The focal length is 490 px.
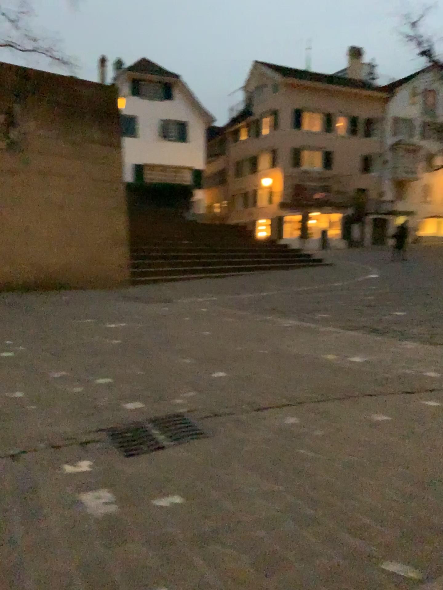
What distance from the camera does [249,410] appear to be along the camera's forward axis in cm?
282

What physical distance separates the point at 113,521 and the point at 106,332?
10.5 feet

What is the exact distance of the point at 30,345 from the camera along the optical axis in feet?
13.7

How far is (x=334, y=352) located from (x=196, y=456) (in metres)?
2.24

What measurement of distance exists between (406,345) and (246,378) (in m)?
1.75

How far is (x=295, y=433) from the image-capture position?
7.99 ft

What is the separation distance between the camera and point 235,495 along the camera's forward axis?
5.89ft

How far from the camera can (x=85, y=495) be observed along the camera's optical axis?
181cm

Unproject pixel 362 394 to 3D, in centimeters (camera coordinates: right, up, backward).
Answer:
(88, -66, -306)

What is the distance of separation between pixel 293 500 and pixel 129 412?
52.3 inches

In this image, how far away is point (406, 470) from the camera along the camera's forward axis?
1.96 metres

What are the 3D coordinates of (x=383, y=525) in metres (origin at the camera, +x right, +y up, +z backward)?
(0.51, -0.75, -1.55)

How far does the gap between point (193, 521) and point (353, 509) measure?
54cm

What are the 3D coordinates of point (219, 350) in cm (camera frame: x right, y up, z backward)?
(-1, -53, -420)

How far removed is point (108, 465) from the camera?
212 centimetres

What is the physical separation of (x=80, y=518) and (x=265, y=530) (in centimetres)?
62

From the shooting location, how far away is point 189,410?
2855mm

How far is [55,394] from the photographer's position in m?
3.07
